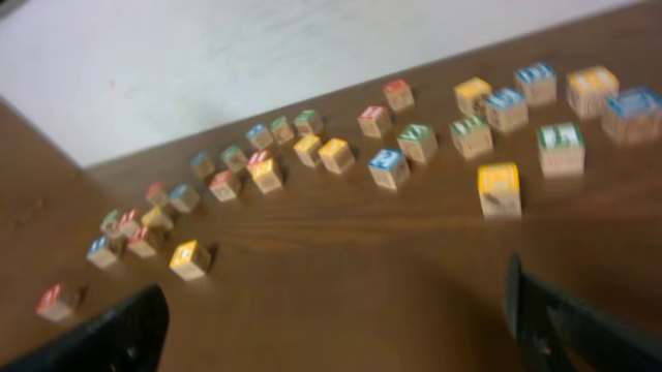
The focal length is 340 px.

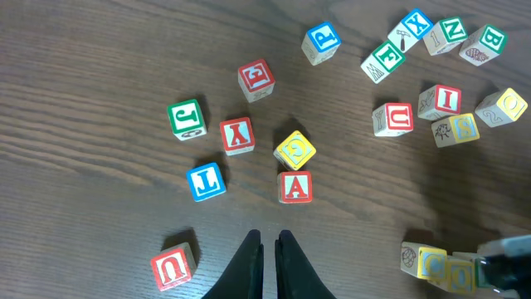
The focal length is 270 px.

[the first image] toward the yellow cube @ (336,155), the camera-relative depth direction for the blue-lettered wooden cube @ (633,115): farther
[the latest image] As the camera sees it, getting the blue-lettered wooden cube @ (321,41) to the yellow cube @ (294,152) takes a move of 3.2 centimetres to the left, 11.9 centimetres down and 2.3 centimetres back.
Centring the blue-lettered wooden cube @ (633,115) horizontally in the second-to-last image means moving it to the left.
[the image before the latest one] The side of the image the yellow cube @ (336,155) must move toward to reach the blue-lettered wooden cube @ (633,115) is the right.
